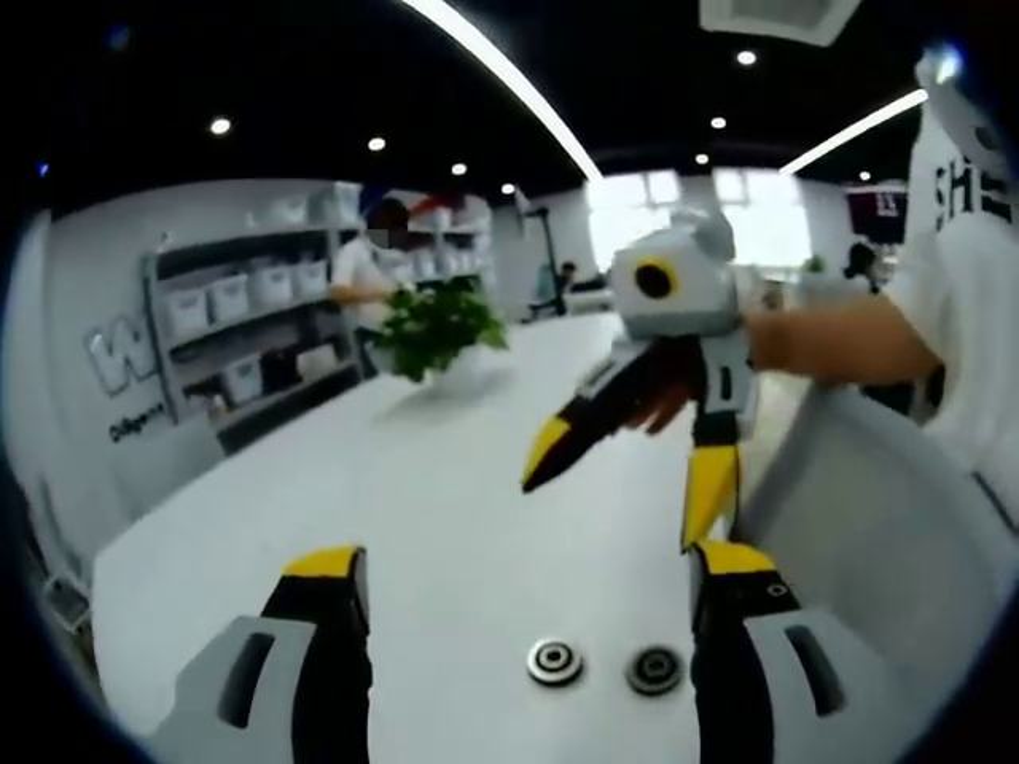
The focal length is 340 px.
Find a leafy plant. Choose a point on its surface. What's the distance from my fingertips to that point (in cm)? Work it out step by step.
Where the fingertips would meet: at (529, 547), depth ≈ 11.6 cm
Leafy plant: at (433, 325), depth ≈ 78.8 cm
Ahead = object depth − fingertip depth = 78.8 − 11.6 = 67.2 cm
Right of the fingertips ≈ -21.2 cm
Down from the fingertips ≈ -21.4 cm
Total distance = √(ahead² + right² + down²) = √(67.2² + (-21.2)² + (-21.4)²) = 73.6 cm
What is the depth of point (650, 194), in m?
4.04
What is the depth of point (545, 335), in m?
1.49
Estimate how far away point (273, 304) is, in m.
1.68
